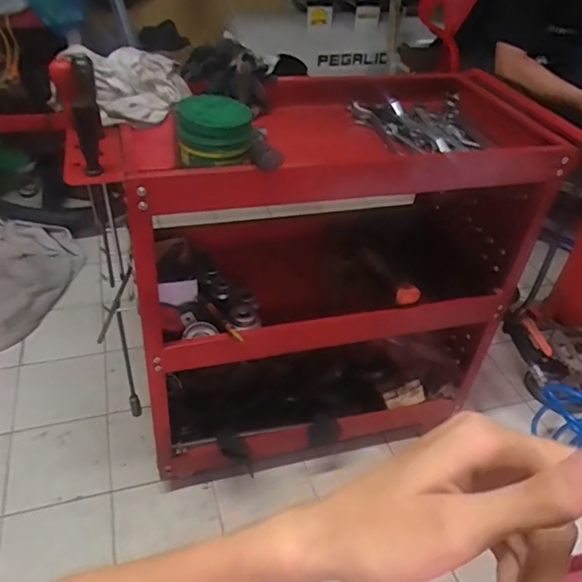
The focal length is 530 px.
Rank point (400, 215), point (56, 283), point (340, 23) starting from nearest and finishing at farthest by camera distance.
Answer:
point (400, 215) → point (56, 283) → point (340, 23)

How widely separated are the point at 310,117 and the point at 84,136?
545 millimetres

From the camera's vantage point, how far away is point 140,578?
0.295 meters

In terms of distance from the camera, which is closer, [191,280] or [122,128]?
[122,128]

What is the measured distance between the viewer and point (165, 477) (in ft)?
3.537

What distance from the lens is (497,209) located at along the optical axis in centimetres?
110.5

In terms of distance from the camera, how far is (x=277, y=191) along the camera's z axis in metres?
0.755

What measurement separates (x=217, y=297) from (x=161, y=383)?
0.582 feet

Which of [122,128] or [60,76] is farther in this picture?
[122,128]

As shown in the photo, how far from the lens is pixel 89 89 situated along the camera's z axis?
67.7cm

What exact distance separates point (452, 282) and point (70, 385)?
93.9 centimetres

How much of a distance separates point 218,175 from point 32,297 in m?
1.105

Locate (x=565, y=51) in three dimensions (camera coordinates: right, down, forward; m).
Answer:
(1.012, -0.882, 1.969)

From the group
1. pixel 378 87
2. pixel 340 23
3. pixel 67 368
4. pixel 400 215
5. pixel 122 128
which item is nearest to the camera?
pixel 122 128

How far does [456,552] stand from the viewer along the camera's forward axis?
0.191 m

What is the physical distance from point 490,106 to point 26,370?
1.257m

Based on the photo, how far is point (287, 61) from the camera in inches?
39.10

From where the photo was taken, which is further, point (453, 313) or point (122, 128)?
point (453, 313)

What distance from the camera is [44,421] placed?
1.231m

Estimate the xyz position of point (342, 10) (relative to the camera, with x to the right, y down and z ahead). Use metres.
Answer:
(0.257, -1.390, 2.643)

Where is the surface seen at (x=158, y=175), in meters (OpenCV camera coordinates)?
(-0.167, -0.146, 0.671)

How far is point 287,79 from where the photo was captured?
982 millimetres

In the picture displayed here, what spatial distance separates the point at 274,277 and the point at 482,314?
42.2cm
